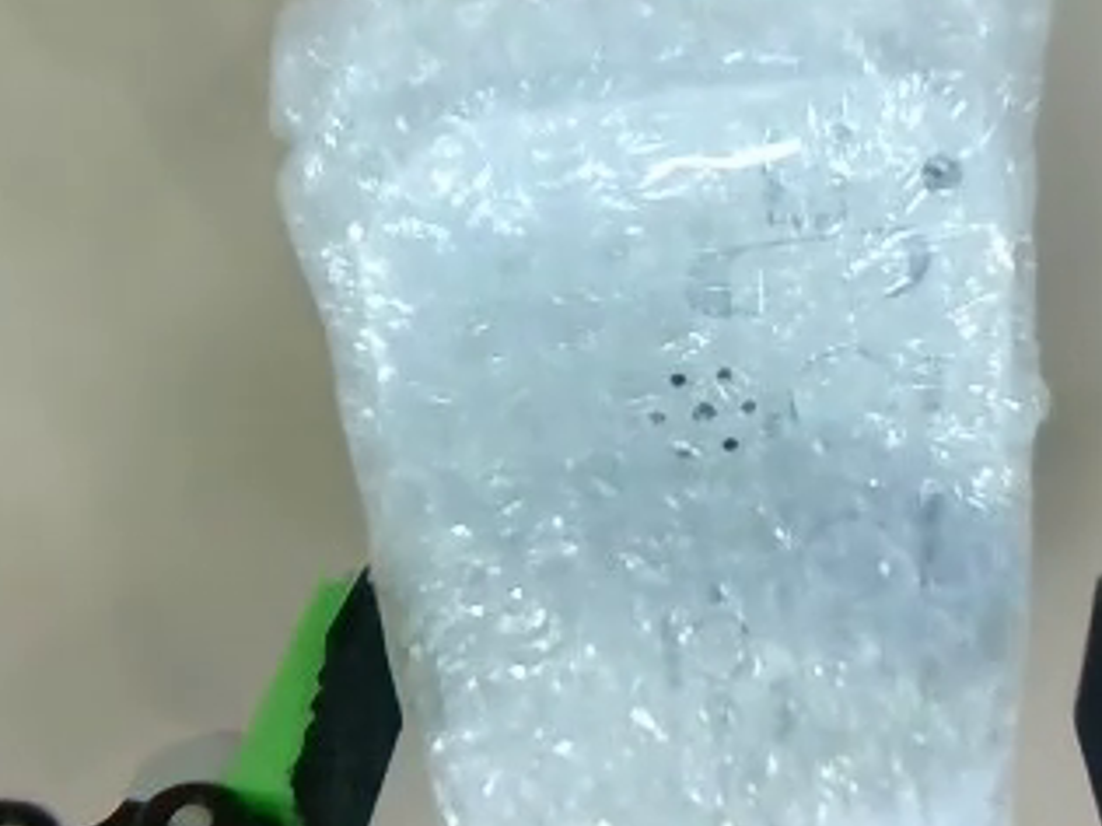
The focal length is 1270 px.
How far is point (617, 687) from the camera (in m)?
0.143
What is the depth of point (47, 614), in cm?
19.1
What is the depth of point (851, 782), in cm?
15.2
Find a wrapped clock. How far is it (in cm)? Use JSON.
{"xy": [680, 428], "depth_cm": 13.3}
